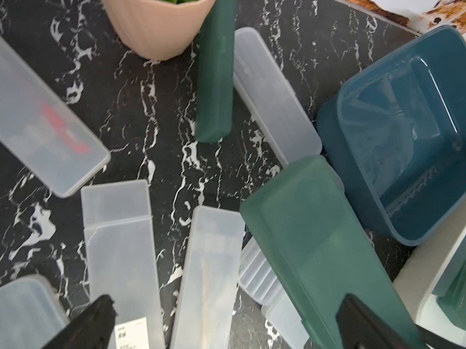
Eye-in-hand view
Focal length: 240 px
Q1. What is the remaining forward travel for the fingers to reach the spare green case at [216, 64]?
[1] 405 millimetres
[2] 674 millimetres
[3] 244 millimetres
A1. 3

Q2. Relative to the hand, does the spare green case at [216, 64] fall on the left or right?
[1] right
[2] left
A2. 2

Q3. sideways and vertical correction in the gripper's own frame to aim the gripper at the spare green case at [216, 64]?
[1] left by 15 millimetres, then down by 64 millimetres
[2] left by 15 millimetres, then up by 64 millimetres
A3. 2

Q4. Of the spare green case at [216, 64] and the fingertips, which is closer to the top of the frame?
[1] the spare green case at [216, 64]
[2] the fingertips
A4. 1

